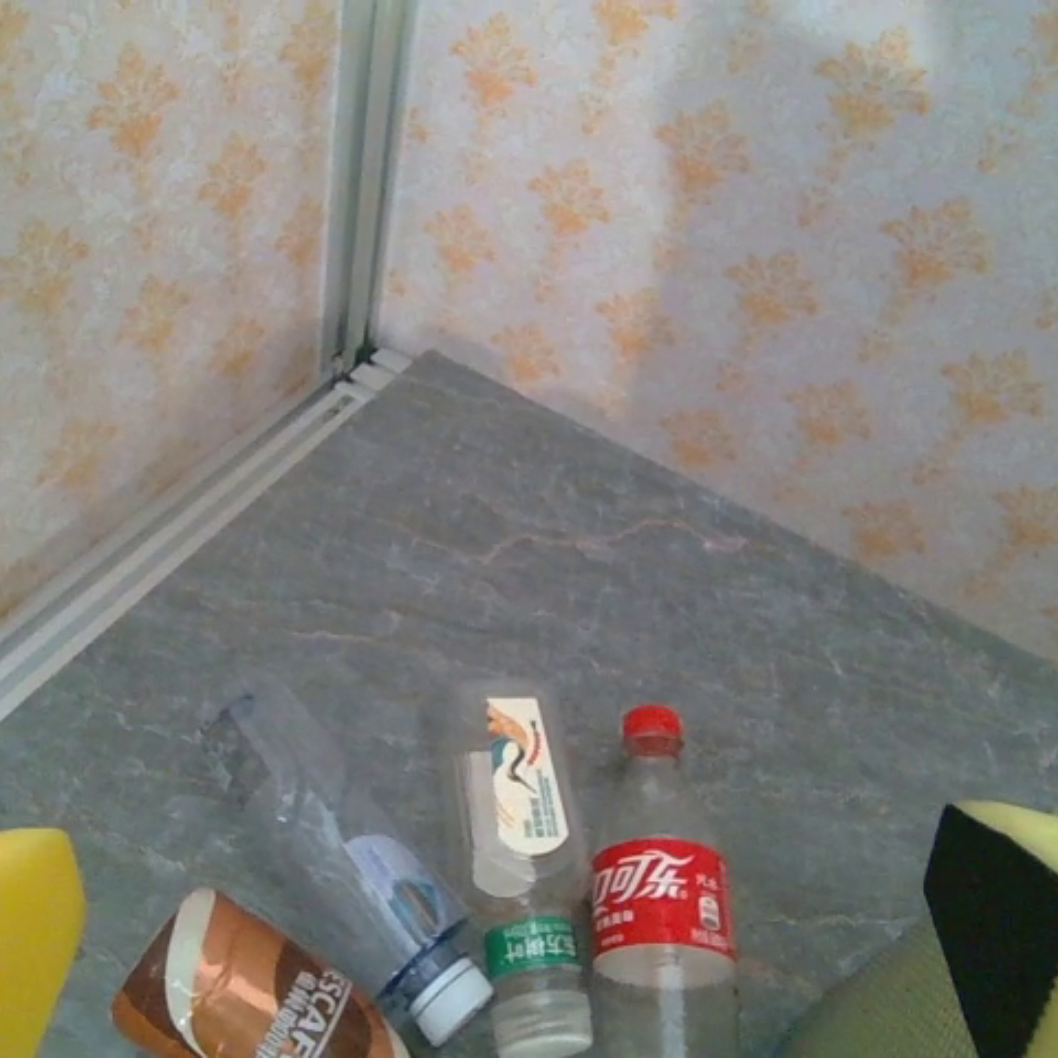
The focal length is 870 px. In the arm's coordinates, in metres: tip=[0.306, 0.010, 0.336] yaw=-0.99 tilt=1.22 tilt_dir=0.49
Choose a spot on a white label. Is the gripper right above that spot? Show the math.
White label: at (532, 825)
Where the gripper would land: below the image
Error right in the image ≈ 0.075 m
Error up in the image ≈ 0.128 m
Image right, in the arm's axes = (cos(yaw), sin(yaw)) = (cos(-0.99), sin(-0.99)) = (0.549, -0.836)
Image up, in the arm's axes = (-sin(yaw), cos(yaw)) = (0.836, 0.549)
Move = error right × image right + error up × image up = 0.075 × (0.549, -0.836) + 0.128 × (0.836, 0.549) = (0.148, 0.008) m
Target = tip + move = (0.306, 0.010) + (0.148, 0.008) = (0.454, 0.018) m
Distance to move = √(0.148² + 0.008²) = 0.148 m
Lined up (within 0.02 m)? 0.148 ≥ 0.02, so no
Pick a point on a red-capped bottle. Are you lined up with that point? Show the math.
Red-capped bottle: at (664, 909)
Where the gripper would land: below the image
Error right in the image ≈ 0.132 m
Error up in the image ≈ 0.095 m
Image right, in the arm's axes = (cos(yaw), sin(yaw)) = (cos(-0.99), sin(-0.99)) = (0.549, -0.836)
Image up, in the arm's axes = (-sin(yaw), cos(yaw)) = (0.836, 0.549)
Move = error right × image right + error up × image up = 0.132 × (0.549, -0.836) + 0.095 × (0.836, 0.549) = (0.152, -0.058) m
Target = tip + move = (0.306, 0.010) + (0.152, -0.058) = (0.458, -0.048) m
Distance to move = √(0.152² + (-0.058)²) = 0.163 m
Lined up (within 0.02 m)? 0.163 ≥ 0.02, so no
